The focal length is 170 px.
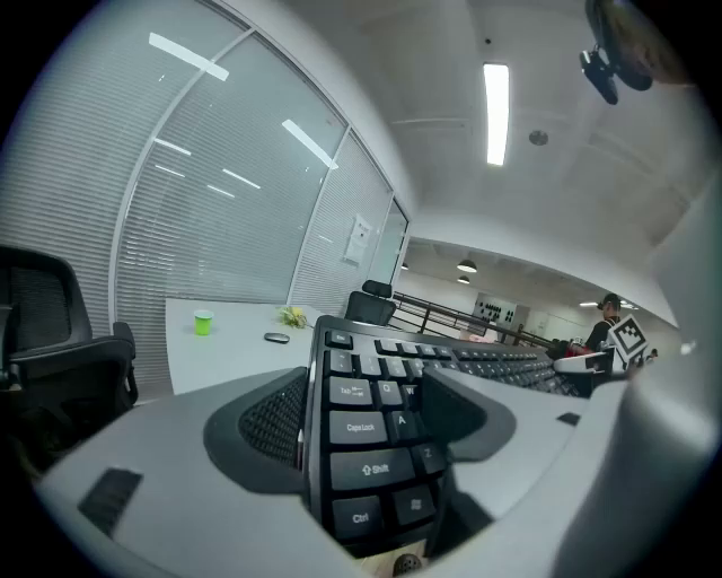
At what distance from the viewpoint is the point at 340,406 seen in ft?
0.25

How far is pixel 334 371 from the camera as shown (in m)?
0.09

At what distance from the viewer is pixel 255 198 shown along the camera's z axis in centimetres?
52.0

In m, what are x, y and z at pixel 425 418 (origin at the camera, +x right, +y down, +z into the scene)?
(0.034, 0.069, 0.074)

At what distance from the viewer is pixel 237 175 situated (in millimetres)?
444

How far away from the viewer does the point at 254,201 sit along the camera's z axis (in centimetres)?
52.3

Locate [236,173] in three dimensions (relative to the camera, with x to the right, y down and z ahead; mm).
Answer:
(-428, -394, 438)

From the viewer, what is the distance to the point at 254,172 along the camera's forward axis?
47.4 centimetres

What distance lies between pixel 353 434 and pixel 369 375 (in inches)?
1.38

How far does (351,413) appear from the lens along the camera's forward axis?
2.81 inches

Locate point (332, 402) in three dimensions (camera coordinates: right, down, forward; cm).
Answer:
(-1.4, 5.6, 7.4)

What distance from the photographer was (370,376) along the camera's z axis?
94 mm

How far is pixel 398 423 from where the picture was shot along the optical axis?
0.231ft
